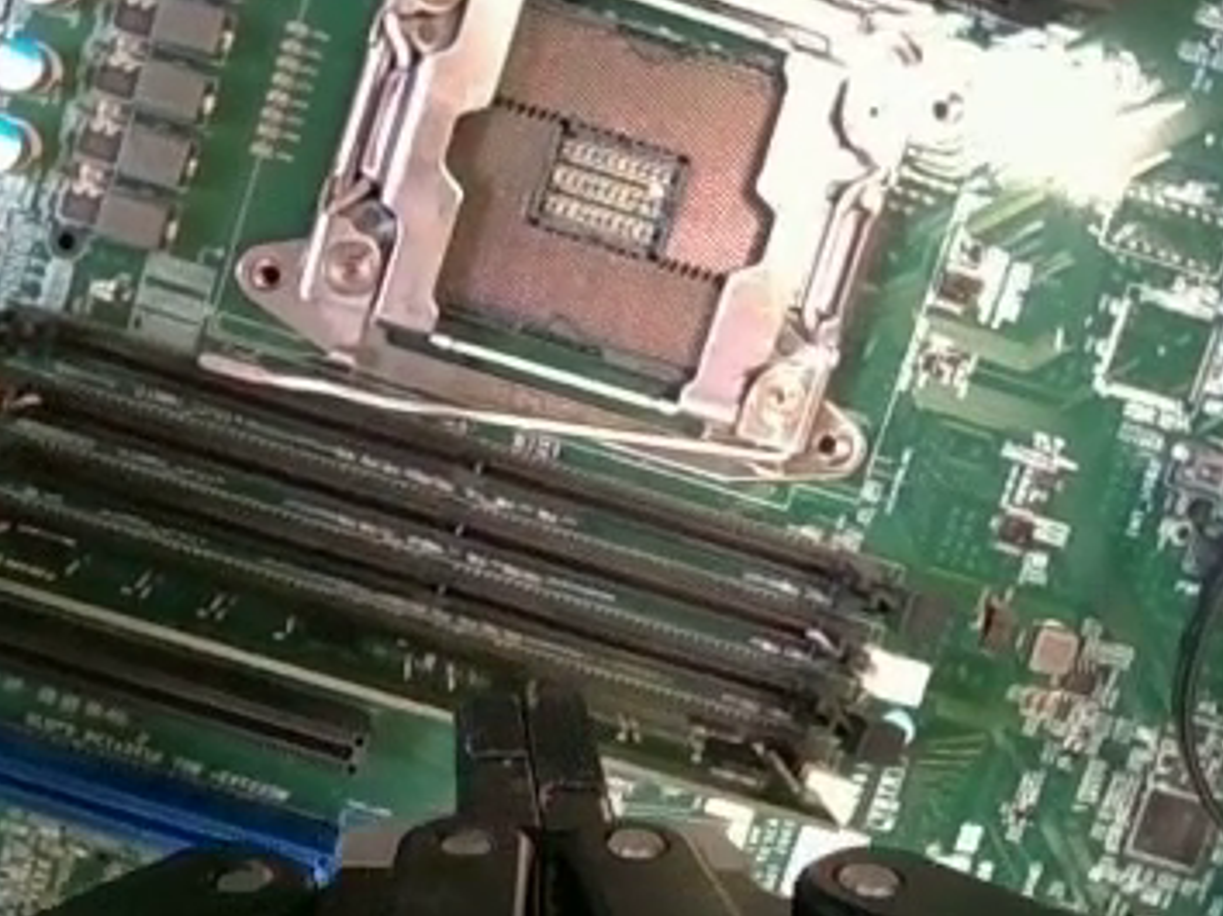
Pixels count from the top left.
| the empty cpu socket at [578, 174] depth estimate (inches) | 8 |
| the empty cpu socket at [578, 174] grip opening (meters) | 0.05 |
